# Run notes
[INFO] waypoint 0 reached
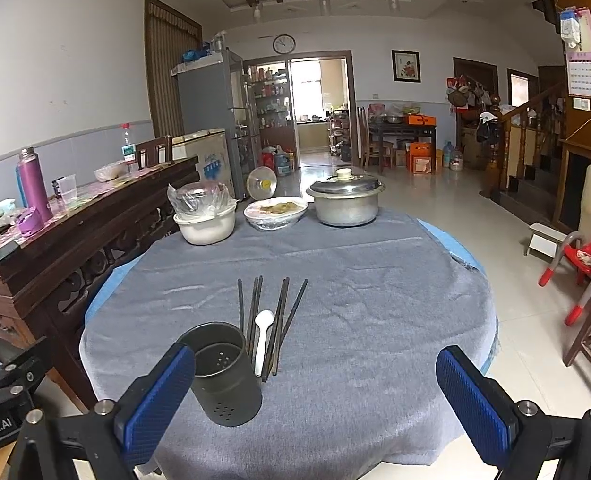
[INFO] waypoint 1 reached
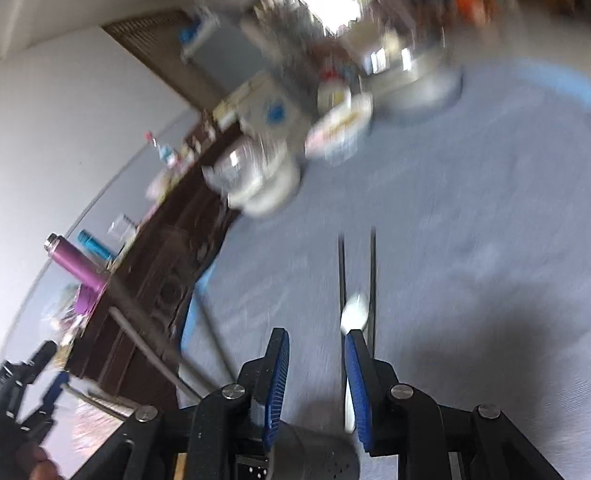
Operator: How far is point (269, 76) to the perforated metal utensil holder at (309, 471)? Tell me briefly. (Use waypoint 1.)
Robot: Straight line: 292.8cm.
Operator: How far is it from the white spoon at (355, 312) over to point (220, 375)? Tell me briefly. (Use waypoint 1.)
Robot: Roughly 24.1cm.
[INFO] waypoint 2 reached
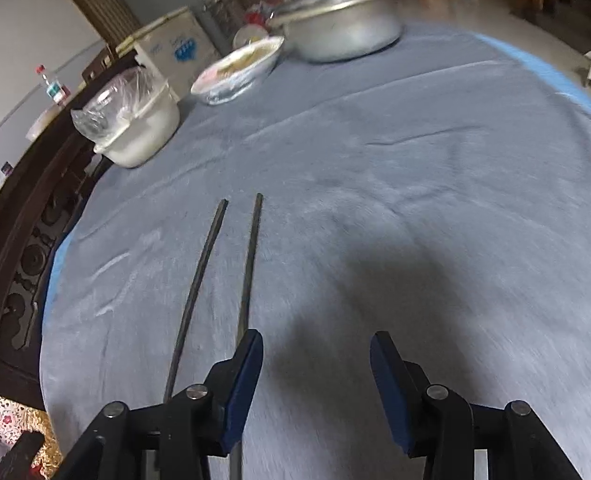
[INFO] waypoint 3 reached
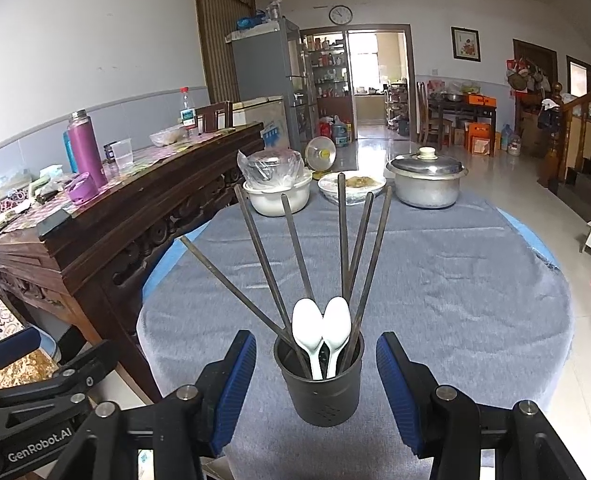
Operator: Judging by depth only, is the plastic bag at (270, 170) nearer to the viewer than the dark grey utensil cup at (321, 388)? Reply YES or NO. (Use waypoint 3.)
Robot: NO.
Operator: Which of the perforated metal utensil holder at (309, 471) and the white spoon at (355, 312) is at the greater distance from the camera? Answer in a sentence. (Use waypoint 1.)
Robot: I think the white spoon.
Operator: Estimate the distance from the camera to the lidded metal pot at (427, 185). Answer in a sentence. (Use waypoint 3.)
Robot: The depth is 65.3cm.
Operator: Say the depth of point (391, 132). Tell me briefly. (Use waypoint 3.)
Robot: 476.0cm.
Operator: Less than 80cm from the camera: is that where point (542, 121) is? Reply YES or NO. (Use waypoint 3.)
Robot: NO.
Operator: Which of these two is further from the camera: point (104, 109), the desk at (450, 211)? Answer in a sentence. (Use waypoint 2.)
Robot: Point (104, 109) is the more distant one.
